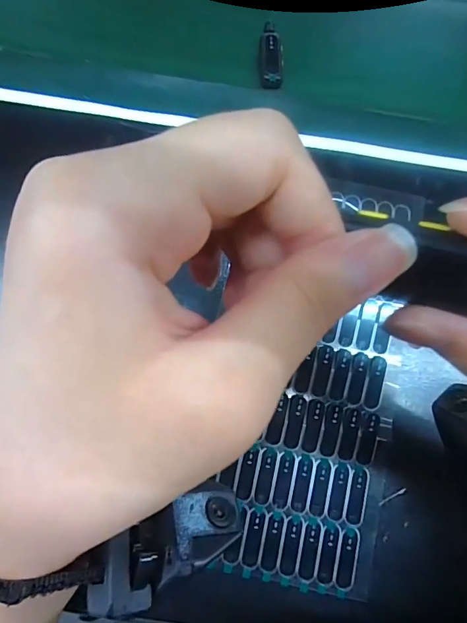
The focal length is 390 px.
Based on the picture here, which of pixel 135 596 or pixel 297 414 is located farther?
pixel 297 414

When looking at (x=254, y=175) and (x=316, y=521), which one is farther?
(x=316, y=521)

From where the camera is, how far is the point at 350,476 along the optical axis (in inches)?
10.95

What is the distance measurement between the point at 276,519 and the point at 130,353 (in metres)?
0.26

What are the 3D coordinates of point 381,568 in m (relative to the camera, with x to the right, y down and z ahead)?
(0.104, 0.181, 0.276)

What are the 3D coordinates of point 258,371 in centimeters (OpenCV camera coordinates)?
(0.4, 1.0, 6.6)

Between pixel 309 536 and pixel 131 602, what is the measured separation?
18.3 cm

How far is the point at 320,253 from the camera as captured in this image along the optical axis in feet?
0.26

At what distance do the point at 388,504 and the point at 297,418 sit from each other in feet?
0.29

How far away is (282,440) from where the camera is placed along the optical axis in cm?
28.0

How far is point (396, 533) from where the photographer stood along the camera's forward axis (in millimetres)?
277

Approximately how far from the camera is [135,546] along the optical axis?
0.13 metres

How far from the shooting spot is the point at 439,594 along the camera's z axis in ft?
0.90

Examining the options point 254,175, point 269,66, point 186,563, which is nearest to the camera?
point 254,175

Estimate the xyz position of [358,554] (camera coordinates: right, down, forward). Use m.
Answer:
(0.087, 0.169, 0.272)

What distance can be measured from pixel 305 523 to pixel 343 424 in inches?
2.88

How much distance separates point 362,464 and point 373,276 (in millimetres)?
238

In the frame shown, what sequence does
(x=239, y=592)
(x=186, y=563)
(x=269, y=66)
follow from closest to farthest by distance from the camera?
(x=186, y=563)
(x=239, y=592)
(x=269, y=66)

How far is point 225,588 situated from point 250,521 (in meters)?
0.05

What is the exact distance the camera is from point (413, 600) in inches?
10.89

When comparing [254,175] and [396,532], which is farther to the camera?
[396,532]

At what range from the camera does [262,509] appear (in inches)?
10.82

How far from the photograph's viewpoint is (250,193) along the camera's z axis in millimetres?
72
